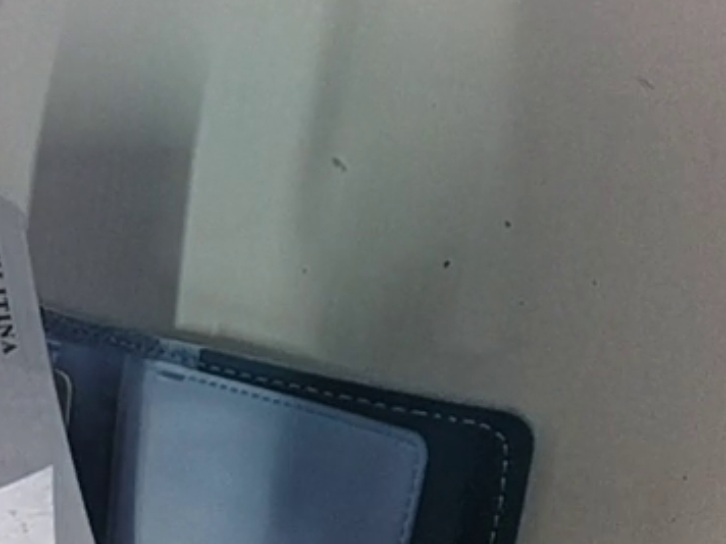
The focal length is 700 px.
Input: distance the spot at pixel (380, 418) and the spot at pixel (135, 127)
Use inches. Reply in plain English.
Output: Measured in 3D, the distance from the spot at pixel (380, 418) to the spot at pixel (135, 127) is 3.0 in.
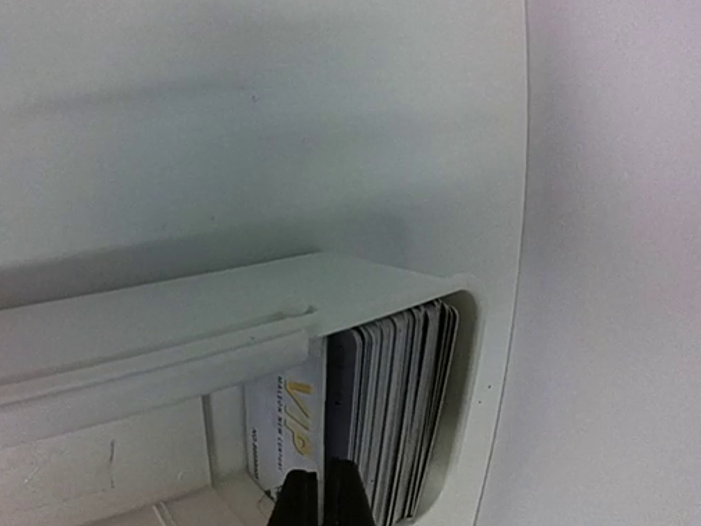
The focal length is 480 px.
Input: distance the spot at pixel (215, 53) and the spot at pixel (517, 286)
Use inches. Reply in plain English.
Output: Measured in 3D, the distance from the spot at pixel (215, 53) to the spot at pixel (517, 286) is 9.2 in.
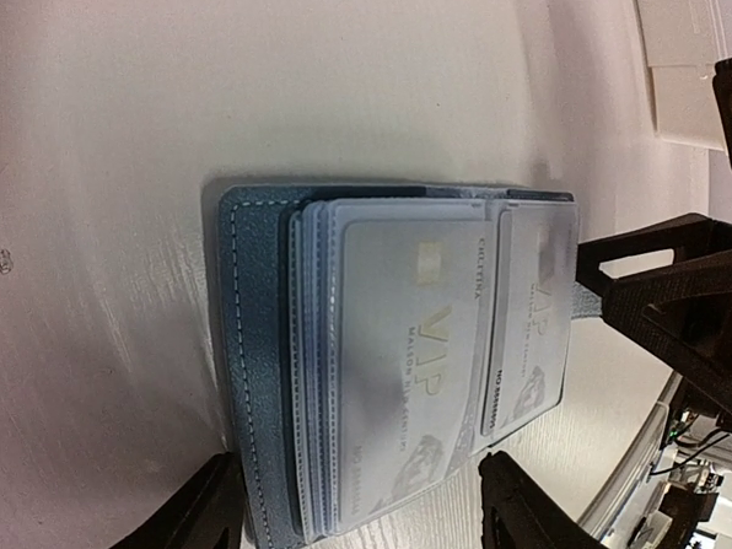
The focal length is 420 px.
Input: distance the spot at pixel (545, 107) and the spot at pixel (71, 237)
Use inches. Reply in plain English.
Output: Measured in 3D, the distance from the spot at pixel (545, 107) to the spot at pixel (71, 237) is 6.9 in.
